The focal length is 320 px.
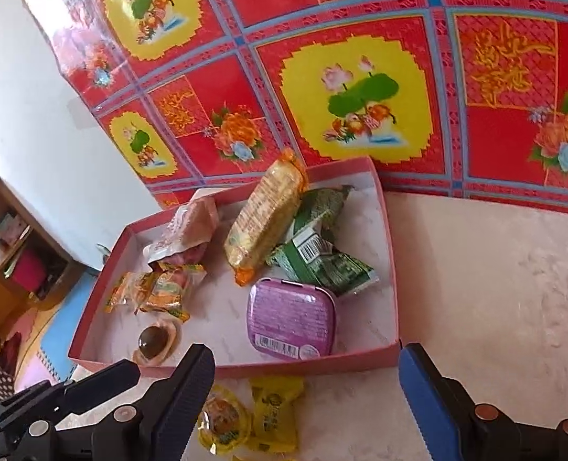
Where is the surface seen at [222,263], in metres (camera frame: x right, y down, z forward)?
(-0.054, 0.028, 0.279)

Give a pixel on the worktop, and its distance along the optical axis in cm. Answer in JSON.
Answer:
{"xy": [544, 331], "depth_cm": 13.5}

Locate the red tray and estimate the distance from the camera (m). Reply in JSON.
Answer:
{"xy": [255, 369], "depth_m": 0.170}

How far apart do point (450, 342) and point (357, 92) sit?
0.181 m

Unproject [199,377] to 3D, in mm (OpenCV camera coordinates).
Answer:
(-29, 48, 97)

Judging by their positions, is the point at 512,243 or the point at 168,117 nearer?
the point at 512,243

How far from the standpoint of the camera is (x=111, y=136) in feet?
1.341

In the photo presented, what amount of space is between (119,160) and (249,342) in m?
0.394

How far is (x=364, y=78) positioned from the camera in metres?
0.206

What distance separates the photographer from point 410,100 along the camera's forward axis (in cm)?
20.1

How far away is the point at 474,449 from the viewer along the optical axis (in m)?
0.053

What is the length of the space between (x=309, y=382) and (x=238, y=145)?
233mm

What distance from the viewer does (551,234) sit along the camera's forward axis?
0.173 metres

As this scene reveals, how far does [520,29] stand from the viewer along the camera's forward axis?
0.122 m

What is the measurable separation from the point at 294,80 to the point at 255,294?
6.43 inches

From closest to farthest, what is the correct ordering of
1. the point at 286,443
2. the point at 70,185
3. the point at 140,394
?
the point at 286,443, the point at 140,394, the point at 70,185

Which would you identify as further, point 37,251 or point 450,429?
point 37,251

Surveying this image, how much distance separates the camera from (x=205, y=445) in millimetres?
155

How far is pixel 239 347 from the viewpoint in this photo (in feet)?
0.696
